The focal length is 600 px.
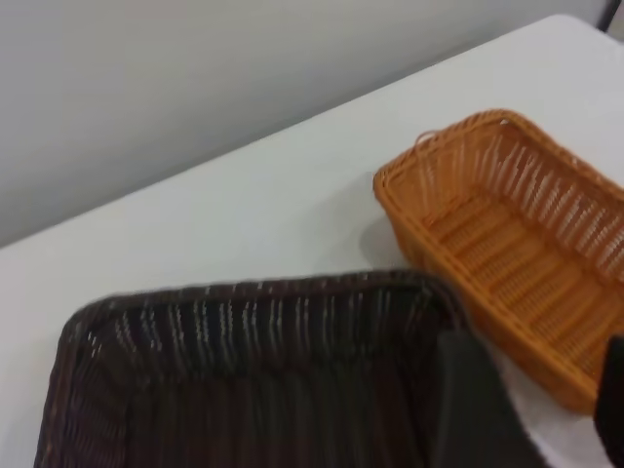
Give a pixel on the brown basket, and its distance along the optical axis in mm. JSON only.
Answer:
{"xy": [516, 245], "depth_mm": 630}

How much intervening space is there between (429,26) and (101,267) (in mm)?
538

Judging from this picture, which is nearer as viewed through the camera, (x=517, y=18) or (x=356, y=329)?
(x=356, y=329)

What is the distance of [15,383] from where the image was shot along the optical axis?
20.73 inches

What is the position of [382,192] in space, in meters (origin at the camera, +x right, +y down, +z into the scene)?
(0.060, -0.045, 0.558)

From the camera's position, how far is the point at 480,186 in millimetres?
672

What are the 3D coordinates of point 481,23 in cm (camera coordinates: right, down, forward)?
(24.1, -32.3, 89.6)

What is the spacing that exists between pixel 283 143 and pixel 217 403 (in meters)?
0.357

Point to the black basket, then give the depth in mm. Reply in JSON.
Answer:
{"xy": [245, 380], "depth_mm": 521}

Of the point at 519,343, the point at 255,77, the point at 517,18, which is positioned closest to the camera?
the point at 519,343

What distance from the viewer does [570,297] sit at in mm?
581

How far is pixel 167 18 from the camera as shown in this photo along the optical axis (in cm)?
56.0

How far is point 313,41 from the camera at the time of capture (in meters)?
0.703

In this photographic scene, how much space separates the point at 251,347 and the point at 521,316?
254mm

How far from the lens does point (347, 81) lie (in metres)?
0.805

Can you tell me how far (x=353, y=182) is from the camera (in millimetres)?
706

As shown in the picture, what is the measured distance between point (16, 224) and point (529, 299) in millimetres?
539

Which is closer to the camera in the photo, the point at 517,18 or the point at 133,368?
the point at 133,368

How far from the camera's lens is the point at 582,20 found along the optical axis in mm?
1009
